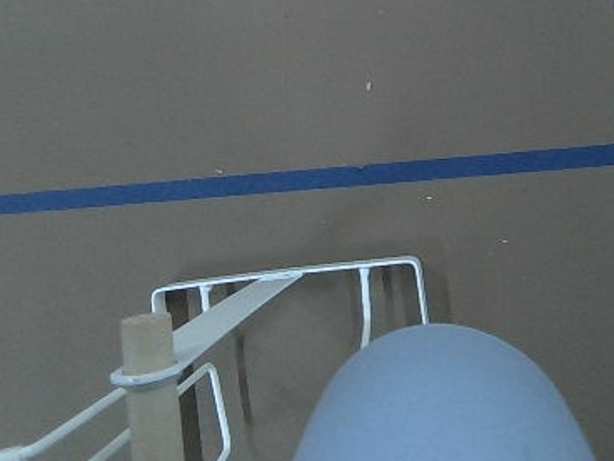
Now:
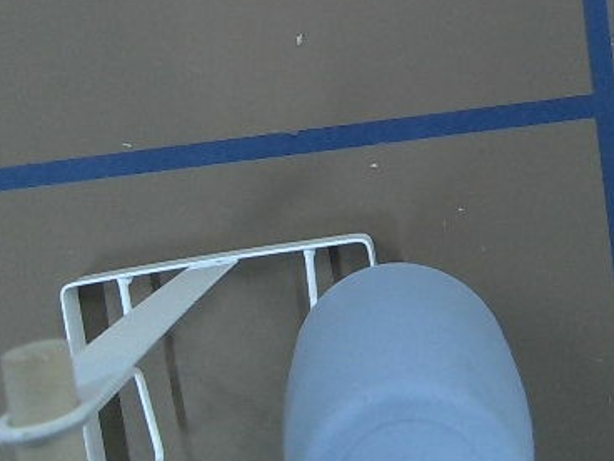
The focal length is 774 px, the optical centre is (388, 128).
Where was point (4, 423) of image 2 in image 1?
[119, 373]
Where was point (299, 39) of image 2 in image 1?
[368, 86]
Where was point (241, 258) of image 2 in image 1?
[305, 272]
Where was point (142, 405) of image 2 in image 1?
[214, 397]
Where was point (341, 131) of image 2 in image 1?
[399, 165]
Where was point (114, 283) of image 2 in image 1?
[196, 289]
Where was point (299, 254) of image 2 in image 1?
[355, 272]
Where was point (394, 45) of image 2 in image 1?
[449, 92]
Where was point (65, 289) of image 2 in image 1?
[155, 293]
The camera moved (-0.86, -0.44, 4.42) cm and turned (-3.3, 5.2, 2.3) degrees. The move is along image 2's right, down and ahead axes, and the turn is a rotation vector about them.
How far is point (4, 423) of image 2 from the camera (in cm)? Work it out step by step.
In image 1: (119, 373)
Lens distortion: small
Corrected for the turn = (119, 373) rotated by (3.3, -5.2, -2.3) degrees = (52, 345)
Parallax in y = 345 - 423 = -78 px
Pixels from centre = 345 - 128 = 217 px
Depth = (focal length * move down - pixels from centre * move ahead) / parallax = (774 * (-0.44) - 217 * 4.42) / (-78) = (-340.56 - 959.14) / (-78) = -1299.7 / (-78) = 16.7 cm
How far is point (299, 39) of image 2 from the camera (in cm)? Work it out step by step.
In image 1: (368, 86)
Lens distortion: small
Corrected for the turn = (368, 86) rotated by (3.3, -5.2, -2.3) degrees = (294, 43)
Parallax in x = 294 - 299 = -5 px, too small to triangulate
Depth: about 33.2 cm
